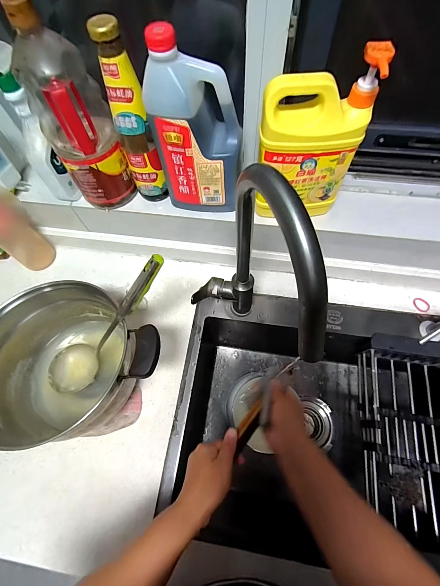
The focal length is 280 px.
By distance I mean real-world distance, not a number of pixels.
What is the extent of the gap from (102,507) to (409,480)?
0.548 meters

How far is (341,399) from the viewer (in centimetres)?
80.0

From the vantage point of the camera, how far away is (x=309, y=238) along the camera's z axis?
199 mm

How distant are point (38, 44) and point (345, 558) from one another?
0.683 meters

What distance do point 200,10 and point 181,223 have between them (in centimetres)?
34.2

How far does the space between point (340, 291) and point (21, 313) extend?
62.5 centimetres

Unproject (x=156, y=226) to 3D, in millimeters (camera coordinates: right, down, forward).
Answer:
(-145, -151, 629)

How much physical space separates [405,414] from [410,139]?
0.533m

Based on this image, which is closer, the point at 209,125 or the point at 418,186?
the point at 209,125

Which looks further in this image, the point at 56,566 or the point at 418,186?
the point at 418,186

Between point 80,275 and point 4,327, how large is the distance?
201mm

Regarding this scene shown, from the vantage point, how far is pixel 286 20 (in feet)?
1.115

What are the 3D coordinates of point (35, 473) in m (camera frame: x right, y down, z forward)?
(-0.326, 0.320, 0.489)

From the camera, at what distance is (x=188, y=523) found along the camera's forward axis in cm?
33.0

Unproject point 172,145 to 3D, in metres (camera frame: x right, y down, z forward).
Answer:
(-0.070, -0.219, 0.408)

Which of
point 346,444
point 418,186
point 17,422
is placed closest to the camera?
point 17,422

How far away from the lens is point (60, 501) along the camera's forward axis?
471 mm

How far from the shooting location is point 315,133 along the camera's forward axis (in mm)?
373

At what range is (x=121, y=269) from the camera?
0.644 meters

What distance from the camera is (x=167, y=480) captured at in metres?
0.474

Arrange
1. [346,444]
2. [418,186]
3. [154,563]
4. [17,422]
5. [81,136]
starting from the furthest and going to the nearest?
[346,444]
[418,186]
[17,422]
[81,136]
[154,563]

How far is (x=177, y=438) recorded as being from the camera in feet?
1.646
